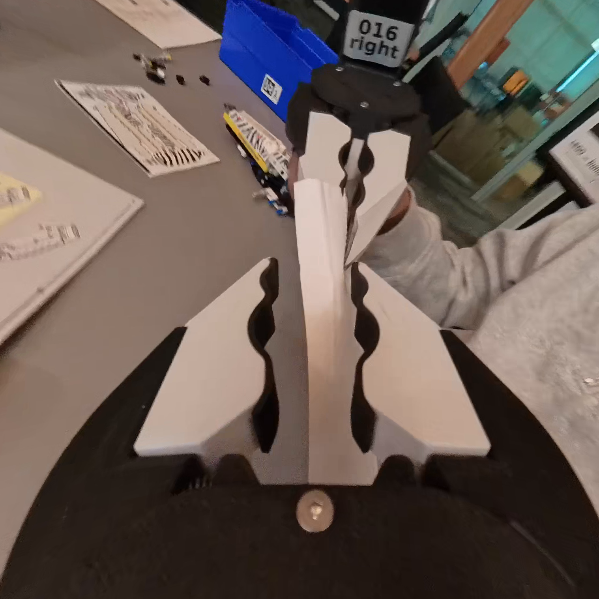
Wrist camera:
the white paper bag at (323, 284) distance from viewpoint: 13 centimeters
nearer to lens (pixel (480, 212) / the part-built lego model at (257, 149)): The part-built lego model at (257, 149)
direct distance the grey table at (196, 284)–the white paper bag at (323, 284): 19 centimeters
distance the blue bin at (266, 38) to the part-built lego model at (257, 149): 27 centimeters
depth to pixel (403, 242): 32 centimeters
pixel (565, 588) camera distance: 4 centimeters
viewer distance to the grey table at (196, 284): 30 centimeters
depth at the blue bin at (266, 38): 53 centimeters
